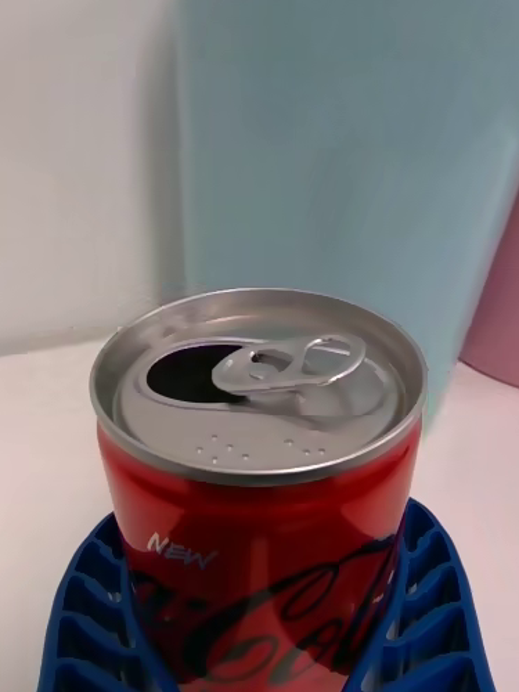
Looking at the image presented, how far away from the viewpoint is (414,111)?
178 mm

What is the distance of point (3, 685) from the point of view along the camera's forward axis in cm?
18.7

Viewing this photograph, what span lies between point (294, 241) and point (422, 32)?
83 millimetres

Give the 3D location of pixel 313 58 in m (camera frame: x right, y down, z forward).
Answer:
(0.017, -0.093, 0.172)

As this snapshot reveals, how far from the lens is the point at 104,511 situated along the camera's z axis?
0.250 metres

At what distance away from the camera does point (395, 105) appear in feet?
0.580

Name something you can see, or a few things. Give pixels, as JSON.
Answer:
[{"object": "can", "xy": [259, 494]}]

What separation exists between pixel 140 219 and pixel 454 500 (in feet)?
0.760

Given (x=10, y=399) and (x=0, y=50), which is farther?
(x=10, y=399)

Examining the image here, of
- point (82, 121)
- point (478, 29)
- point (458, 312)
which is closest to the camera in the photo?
point (478, 29)

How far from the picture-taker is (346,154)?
0.615ft

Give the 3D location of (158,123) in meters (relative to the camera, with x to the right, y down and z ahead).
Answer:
(-0.055, -0.122, 0.294)

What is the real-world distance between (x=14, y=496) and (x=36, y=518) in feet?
0.061

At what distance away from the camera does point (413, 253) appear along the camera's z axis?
0.694 feet

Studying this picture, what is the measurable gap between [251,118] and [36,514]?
19.2 cm

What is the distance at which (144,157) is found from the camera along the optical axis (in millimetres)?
302

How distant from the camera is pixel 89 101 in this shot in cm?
27.7

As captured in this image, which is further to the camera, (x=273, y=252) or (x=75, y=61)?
(x=75, y=61)
